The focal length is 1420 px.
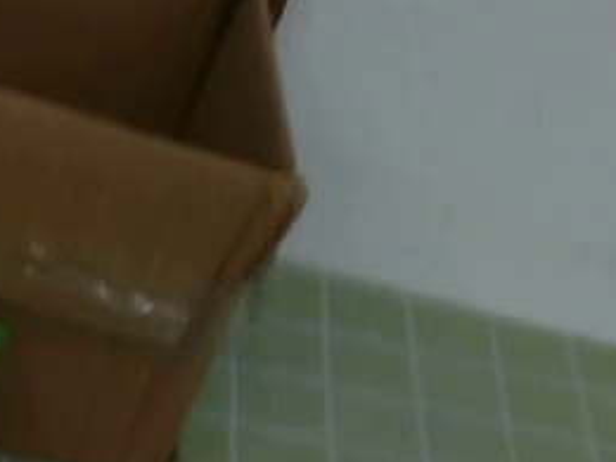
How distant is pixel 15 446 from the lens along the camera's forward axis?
58.9cm

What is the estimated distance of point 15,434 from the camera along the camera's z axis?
0.584 metres

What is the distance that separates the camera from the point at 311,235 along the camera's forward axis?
0.749 m

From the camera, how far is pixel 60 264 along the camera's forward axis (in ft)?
1.664

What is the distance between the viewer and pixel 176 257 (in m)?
0.502

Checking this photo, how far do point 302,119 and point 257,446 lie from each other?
0.540 feet

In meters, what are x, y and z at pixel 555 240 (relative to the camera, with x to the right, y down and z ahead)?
(0.131, 0.005, 0.749)

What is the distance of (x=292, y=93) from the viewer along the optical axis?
2.269ft

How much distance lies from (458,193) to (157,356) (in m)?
0.235

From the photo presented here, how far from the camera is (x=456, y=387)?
72.0 centimetres

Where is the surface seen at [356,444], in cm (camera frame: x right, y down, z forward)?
(2.3, 10.0, 66.6)

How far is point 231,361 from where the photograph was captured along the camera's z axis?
0.682 metres

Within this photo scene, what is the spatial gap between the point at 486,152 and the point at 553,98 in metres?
0.045

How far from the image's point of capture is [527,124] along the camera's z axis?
702mm

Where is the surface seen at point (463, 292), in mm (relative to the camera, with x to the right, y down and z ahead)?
(85, 34, 774)

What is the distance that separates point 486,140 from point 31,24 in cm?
22.7

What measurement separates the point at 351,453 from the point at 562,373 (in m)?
0.157

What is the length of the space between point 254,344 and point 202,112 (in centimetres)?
12.5
